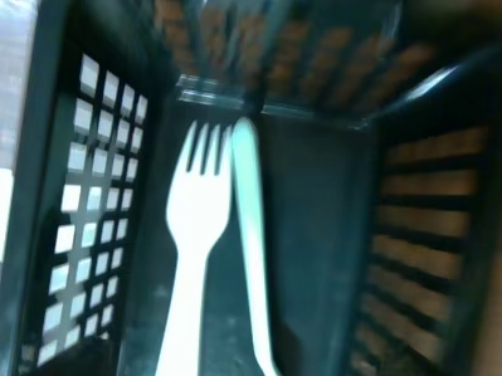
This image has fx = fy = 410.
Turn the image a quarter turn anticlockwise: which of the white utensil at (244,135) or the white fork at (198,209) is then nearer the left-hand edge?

the white utensil

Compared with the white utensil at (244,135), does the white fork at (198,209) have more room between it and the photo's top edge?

yes

